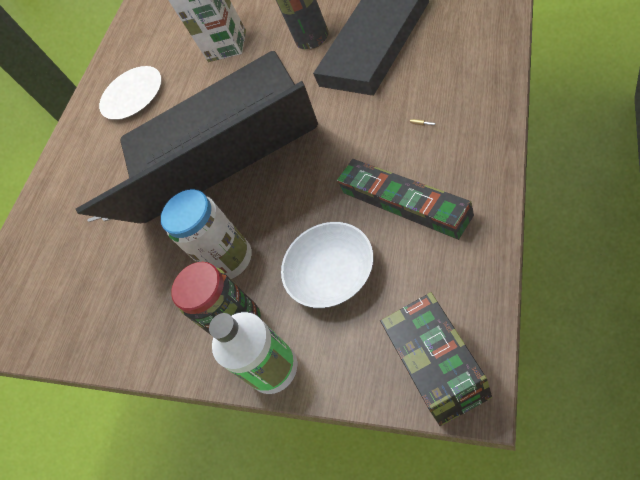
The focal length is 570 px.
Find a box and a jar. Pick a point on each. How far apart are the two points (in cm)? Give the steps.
Box: pixel (407, 198), depth ≈ 76.8 cm
Jar: pixel (209, 294), depth ≈ 68.3 cm
Gap across the image ≈ 28.0 cm
Depth gap = 76.8 - 68.3 = 8.5 cm
Distance = sqrt(gap across the image^2 + depth gap^2) = sqrt(28.0^2 + 8.5^2) = 29.3 cm
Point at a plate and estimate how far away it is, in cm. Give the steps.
Location: (130, 92)
Opposite edges: (102, 113), (158, 71)
Span in the image = sqrt((158 - 102)^2 + (113 - 71)^2) = 70 px
Real span ≈ 14.4 cm
Depth = focal length * real span / span in the image = 570 * 14.4 / 70 = 117.3 cm
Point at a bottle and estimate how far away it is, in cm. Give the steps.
Location: (252, 352)
Opposite edges: (231, 372), (271, 329)
Span in the image = sqrt((271 - 231)^2 + (372 - 329)^2) = 59 px
Real span ≈ 6.6 cm
Depth = focal length * real span / span in the image = 570 * 6.6 / 59 = 63.8 cm
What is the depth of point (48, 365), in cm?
87.5
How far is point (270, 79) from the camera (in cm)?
103.0
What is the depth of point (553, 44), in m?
1.80
